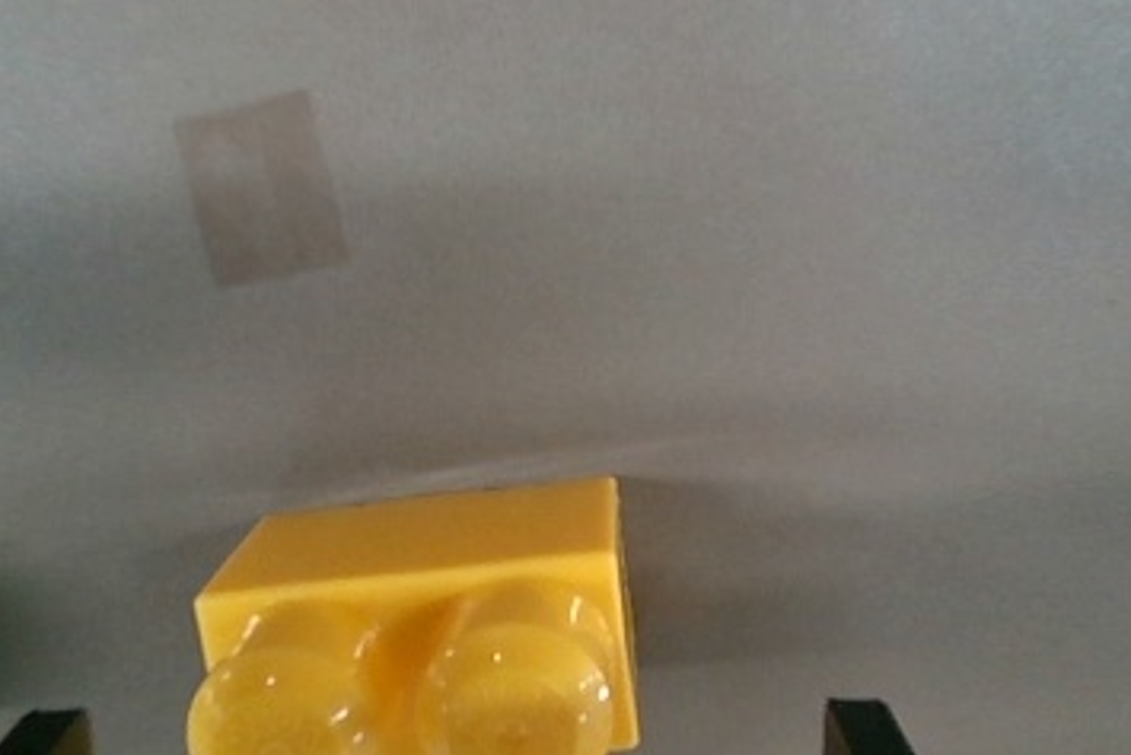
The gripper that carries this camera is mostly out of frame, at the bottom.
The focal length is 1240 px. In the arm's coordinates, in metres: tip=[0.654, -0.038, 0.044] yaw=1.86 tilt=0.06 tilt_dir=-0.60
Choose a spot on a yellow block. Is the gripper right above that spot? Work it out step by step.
Yellow block: pixel (422, 654)
Where the gripper would land: (464, 728)
Offset right in the image ~ -0.008 m
Offset up in the image ~ 0.004 m
Image right, in the arm's axes = (cos(yaw), sin(yaw)) = (cos(1.86), sin(1.86)) = (-0.285, 0.958)
Image up, in the arm's axes = (-sin(yaw), cos(yaw)) = (-0.958, -0.285)
Move = offset right * image right + offset up * image up = -0.008 * (-0.285, 0.958) + 0.004 * (-0.958, -0.285) = (-0.002, -0.009) m
Goal = tip + move = (0.654, -0.038) + (-0.002, -0.009) = (0.652, -0.047) m
Distance to move = sqrt((-0.002)**2 + (-0.009)**2) = 0.009 m
Lined up (within 0.02 m)? 0.009 < 0.02, so yes
